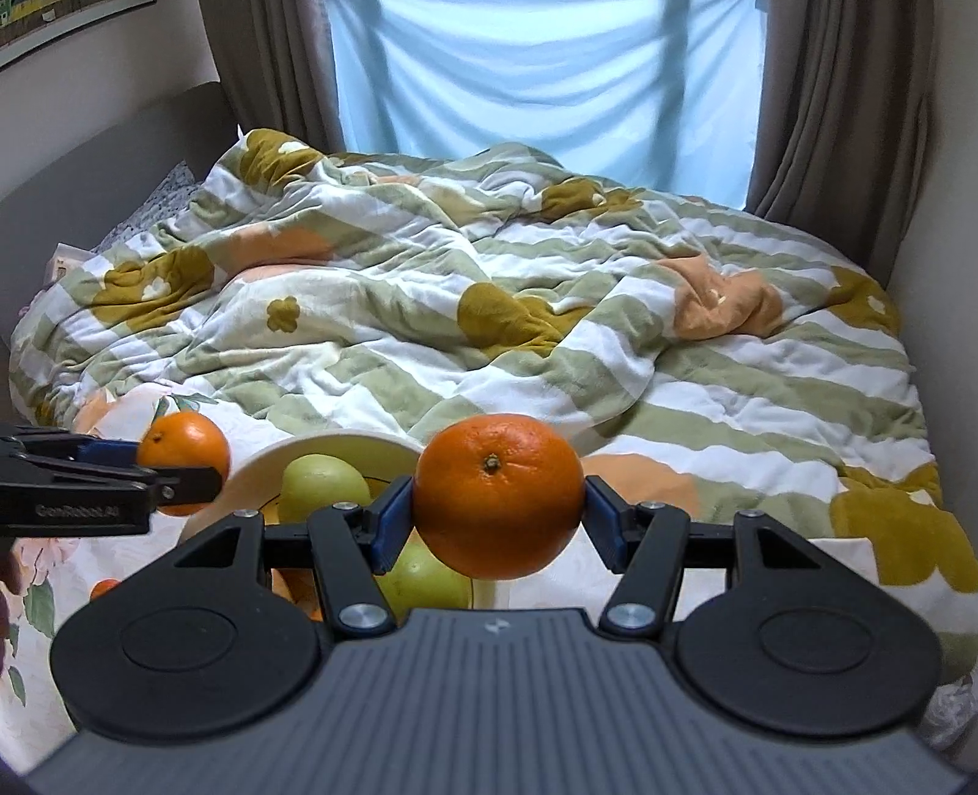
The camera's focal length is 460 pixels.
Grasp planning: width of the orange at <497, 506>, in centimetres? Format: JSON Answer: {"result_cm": 4.6}
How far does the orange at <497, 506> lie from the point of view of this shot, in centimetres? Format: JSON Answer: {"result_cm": 11.1}
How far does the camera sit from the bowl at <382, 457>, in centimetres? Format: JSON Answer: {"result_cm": 26.9}
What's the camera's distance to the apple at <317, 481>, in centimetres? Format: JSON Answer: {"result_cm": 22.4}
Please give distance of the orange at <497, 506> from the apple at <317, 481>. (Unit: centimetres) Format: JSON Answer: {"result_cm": 14.9}
